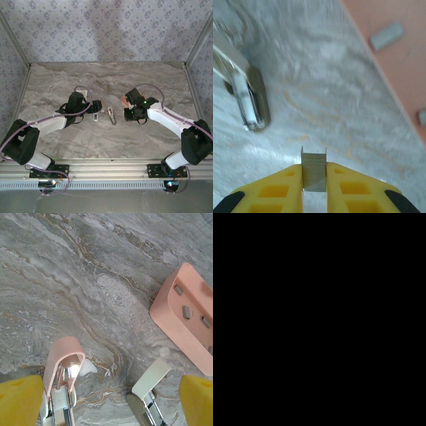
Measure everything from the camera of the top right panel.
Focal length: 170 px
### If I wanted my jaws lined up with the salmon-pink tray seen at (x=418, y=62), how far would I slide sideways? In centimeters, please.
Laterally, the salmon-pink tray seen at (x=418, y=62) lies away from the gripper tips by 9.0 centimeters to the right.

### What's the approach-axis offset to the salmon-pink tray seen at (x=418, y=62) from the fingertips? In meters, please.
The along-axis distance from the fingertips to the salmon-pink tray seen at (x=418, y=62) works out to 0.079 meters.

